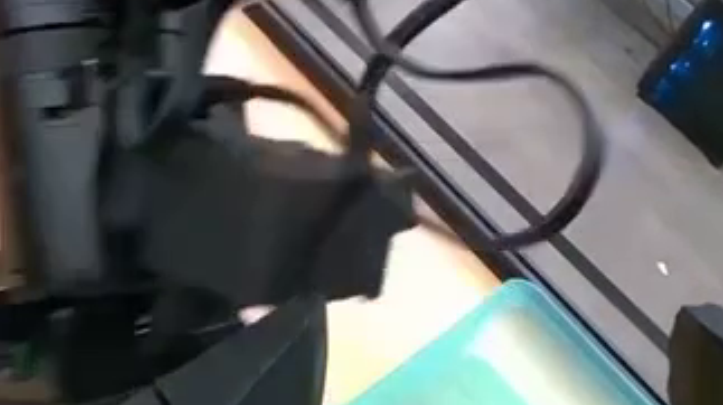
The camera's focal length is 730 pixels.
**Question:** From where this photo was taken, how far away is the point at (240,45)?
**Answer:** About 590 millimeters

**Question:** From where this photo was taken, how far away is the point at (186,269)?
**Answer:** About 177 millimeters

**Question:** From where this photo was taken, how far away is the point at (531,298)?
**Answer:** About 431 millimeters

**Question:** From where this photo was taken, how far away is the point at (538,10)?
**Answer:** About 2937 millimeters

**Question:** From where this photo was taken, how far away is the point at (451,227)?
**Answer:** About 542 millimeters

**Question:** From where this photo was taken, how far away is the point at (457,101)?
**Answer:** About 2257 millimeters

**Question:** What depth does the camera see the point at (468,242) at?
**Answer:** About 536 millimeters

**Question:** What is the true 3D distance from the point at (538,10) to the point at (457,101)?
**Answer:** About 935 millimeters

